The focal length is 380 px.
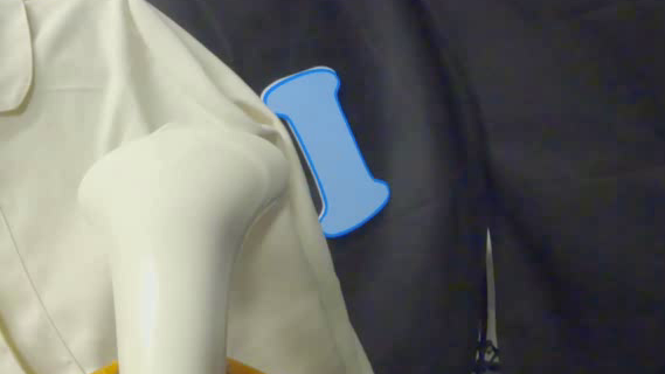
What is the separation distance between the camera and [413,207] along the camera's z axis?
25.64 inches

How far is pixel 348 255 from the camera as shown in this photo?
61.6 cm

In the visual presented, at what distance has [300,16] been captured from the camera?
60.5 centimetres

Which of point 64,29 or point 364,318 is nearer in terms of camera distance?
point 64,29

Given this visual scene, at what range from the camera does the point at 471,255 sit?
736 millimetres

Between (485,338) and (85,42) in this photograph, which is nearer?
(85,42)

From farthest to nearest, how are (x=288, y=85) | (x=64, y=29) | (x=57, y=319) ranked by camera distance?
(x=288, y=85) → (x=64, y=29) → (x=57, y=319)

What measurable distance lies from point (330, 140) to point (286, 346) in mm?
438

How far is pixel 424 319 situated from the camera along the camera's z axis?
660mm

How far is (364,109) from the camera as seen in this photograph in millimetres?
639

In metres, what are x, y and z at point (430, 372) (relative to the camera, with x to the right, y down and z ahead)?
(0.238, 0.406, 0.681)

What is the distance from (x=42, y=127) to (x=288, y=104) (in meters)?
0.434

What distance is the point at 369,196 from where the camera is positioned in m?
0.621

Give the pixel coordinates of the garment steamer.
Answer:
(173, 260)

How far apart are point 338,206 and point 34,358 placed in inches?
19.32

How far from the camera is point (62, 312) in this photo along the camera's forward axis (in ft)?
0.471

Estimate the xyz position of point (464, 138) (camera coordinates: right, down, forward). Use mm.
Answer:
(272, -107, 731)

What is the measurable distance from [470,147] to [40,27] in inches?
28.84
